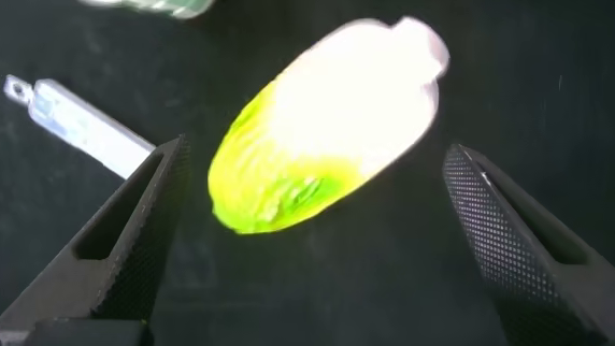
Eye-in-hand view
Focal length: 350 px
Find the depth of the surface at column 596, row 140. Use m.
Approx. 0.231 m
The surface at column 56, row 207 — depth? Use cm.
Approx. 31.8 cm
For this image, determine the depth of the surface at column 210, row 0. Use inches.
Approx. 9.1 in
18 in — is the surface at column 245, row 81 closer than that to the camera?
Yep
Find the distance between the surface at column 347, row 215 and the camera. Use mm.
Approx. 273 mm
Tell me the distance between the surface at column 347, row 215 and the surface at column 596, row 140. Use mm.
Approx. 169 mm
